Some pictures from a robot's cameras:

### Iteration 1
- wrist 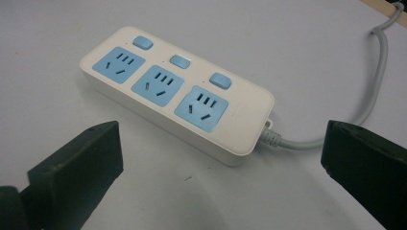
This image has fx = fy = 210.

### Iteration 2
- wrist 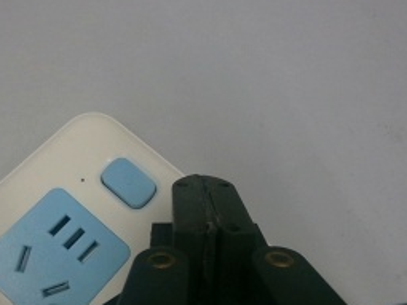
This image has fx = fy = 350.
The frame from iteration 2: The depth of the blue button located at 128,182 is 11.4 centimetres.
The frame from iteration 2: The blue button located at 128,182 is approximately 1.1 centimetres in width.
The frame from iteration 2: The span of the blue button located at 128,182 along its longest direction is 1.8 centimetres.
